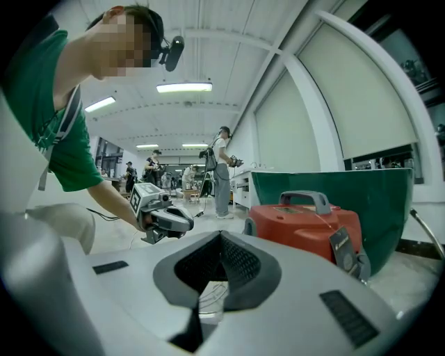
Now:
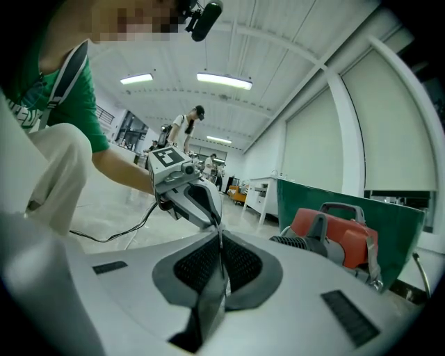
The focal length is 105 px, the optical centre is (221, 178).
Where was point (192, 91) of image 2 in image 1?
[156, 104]
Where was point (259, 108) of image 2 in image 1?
[225, 106]
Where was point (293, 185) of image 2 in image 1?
[269, 175]
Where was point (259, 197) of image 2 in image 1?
[243, 192]
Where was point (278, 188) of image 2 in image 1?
[254, 181]
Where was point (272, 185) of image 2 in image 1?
[251, 179]
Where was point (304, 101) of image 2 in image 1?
[267, 88]
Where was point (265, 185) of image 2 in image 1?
[247, 180]
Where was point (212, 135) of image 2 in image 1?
[187, 142]
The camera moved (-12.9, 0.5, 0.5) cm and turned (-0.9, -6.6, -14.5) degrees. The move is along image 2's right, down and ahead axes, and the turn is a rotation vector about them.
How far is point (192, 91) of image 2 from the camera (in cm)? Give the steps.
In image 1: (156, 104)
Lens distortion: too large to triangulate
Estimated depth ≈ 247.5 cm
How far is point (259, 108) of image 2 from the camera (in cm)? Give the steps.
In image 1: (225, 106)
Lens distortion: too large to triangulate
Estimated depth ≈ 259.2 cm
